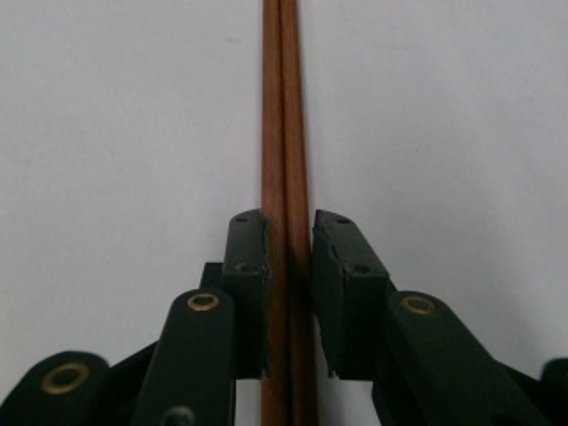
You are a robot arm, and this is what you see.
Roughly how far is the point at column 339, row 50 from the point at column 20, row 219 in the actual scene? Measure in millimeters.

117

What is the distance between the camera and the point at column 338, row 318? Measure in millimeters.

73

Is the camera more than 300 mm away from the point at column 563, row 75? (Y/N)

N.

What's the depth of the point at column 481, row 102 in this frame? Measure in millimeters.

130

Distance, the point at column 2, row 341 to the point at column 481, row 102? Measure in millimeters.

162

